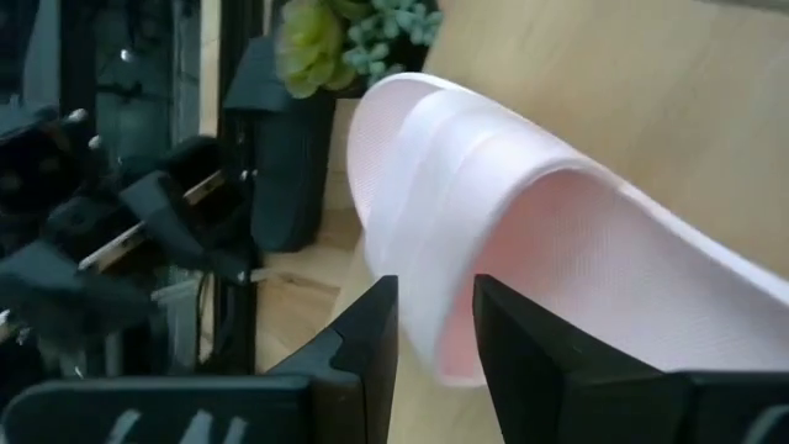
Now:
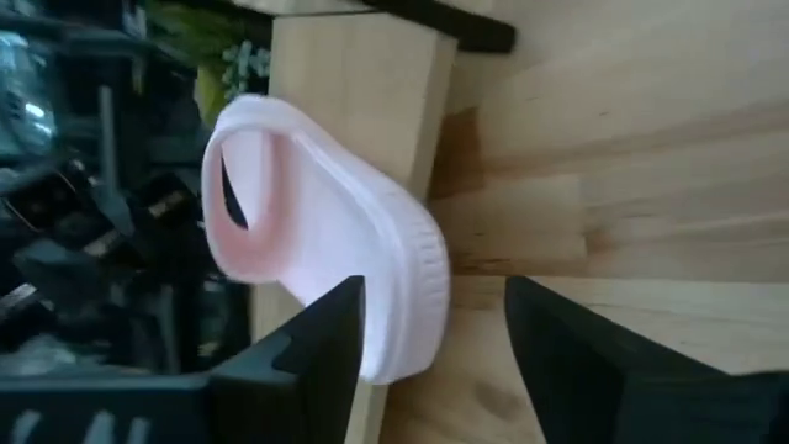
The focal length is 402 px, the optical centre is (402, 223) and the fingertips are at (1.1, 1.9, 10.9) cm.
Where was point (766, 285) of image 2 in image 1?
out of view
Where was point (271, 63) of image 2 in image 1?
[442, 32]
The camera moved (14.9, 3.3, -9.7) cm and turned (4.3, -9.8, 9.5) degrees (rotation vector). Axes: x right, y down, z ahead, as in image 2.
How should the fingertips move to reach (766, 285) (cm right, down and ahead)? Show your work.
Match in image 1: out of view, so can't triangulate
Depth by eye ≈ 12.0 cm
Right of the camera = (x - centre x) * depth / focal length = (766 - 402) * 12.0 / 402 = 10.9 cm
Down from the camera = (y - centre y) * depth / focal length = (285 - 223) * 12.0 / 402 = 1.9 cm
From the fingertips = (right, down, depth) - fingertips = (10.9, 1.9, 12.0) - (1.1, 1.9, 10.9) = (9.8, 0.0, 1.1) cm
Would the fingertips close on that exact spot? no
